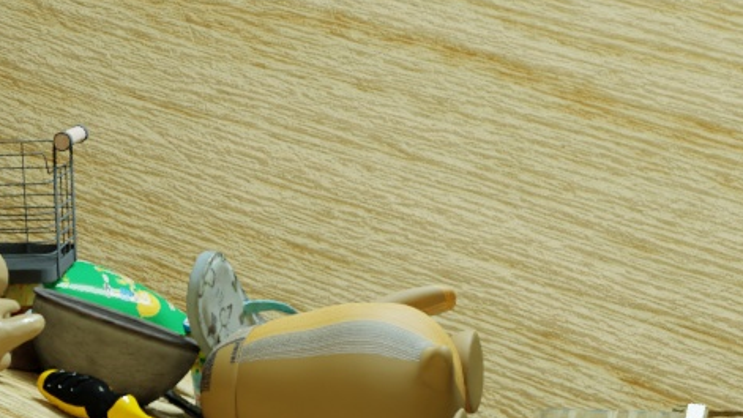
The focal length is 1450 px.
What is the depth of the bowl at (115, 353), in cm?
116.4
